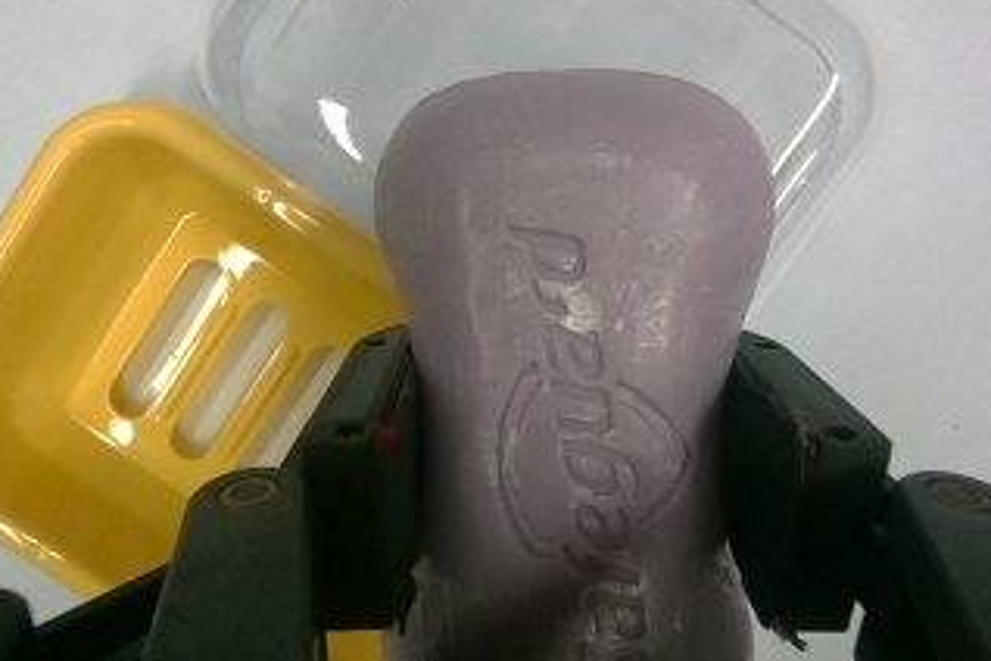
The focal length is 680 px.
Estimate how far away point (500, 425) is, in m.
0.076
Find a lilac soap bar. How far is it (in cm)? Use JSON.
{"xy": [578, 182], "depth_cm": 7.7}
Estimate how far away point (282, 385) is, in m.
0.158
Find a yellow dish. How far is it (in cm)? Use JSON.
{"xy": [172, 291], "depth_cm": 15.6}
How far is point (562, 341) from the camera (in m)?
0.075
